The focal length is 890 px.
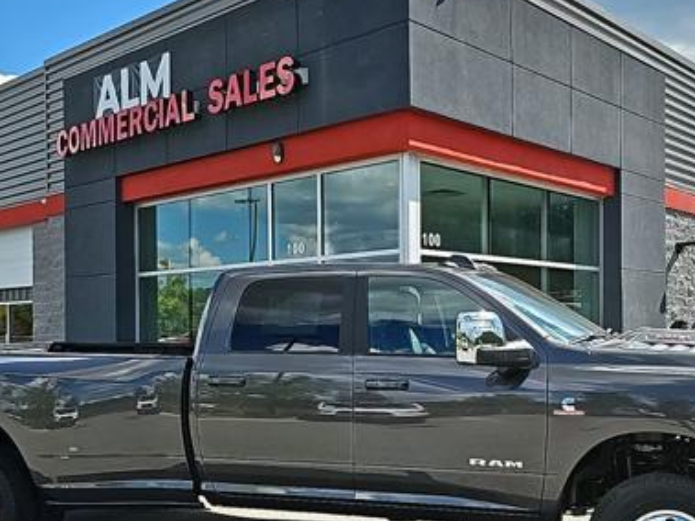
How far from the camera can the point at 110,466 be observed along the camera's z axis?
19.1 ft

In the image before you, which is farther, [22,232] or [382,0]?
[22,232]

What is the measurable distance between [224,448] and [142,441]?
59cm

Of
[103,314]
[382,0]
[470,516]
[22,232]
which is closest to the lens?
[470,516]

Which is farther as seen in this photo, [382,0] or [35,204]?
[35,204]

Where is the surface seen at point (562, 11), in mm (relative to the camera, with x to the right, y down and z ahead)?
(3386, -3900, 14134)

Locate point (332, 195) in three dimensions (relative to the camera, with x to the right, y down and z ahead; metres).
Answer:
(-0.20, -0.91, 12.61)

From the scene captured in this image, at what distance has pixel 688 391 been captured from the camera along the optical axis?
455 cm

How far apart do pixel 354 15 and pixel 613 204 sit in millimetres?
6231

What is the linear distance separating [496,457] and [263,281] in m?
1.95

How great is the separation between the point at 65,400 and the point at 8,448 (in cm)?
80

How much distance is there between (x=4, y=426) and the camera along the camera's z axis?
608 centimetres

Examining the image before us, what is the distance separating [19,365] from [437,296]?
290 cm

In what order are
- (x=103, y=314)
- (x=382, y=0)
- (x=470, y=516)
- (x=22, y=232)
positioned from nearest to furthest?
(x=470, y=516)
(x=382, y=0)
(x=103, y=314)
(x=22, y=232)

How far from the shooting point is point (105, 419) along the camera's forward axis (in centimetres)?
582

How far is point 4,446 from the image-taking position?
6.39 metres

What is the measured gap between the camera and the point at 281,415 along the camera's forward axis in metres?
5.42

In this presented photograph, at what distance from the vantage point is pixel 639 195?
629 inches

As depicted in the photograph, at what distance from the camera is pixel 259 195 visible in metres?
13.8

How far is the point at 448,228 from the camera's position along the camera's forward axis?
480 inches

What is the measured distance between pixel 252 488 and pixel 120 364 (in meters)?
1.20

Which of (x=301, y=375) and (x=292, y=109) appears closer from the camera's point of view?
(x=301, y=375)

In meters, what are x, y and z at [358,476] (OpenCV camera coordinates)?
(0.07, 1.28, 5.21)
